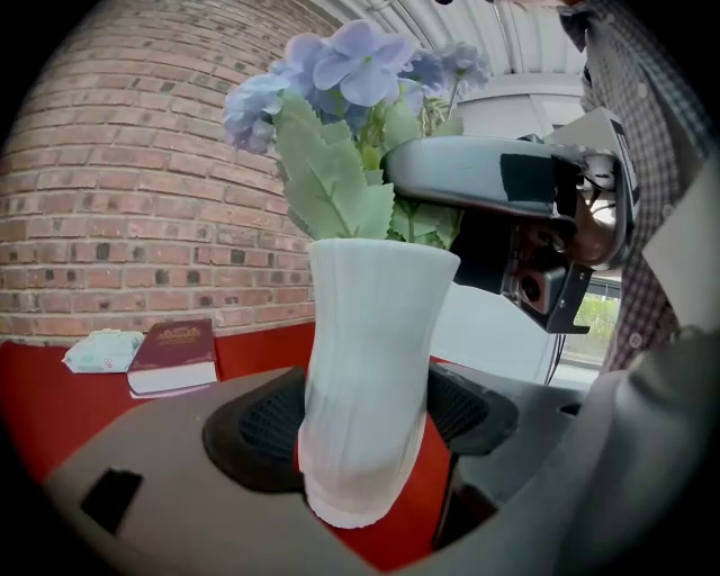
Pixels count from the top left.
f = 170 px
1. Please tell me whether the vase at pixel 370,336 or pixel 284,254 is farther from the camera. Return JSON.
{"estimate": "pixel 284,254"}
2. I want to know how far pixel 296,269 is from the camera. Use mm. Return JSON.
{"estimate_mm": 567}
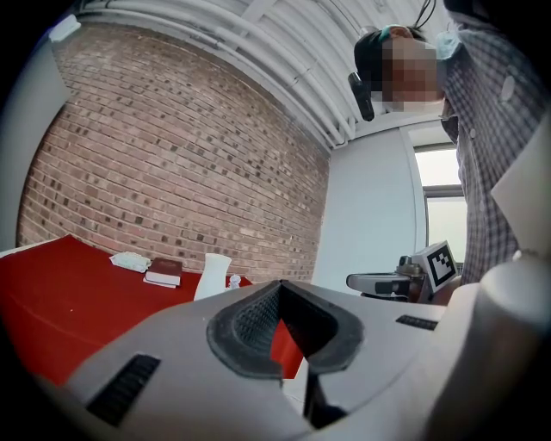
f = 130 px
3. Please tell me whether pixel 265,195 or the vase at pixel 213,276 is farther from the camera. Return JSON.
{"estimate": "pixel 265,195"}
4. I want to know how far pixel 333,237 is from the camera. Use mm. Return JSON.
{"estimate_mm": 1495}
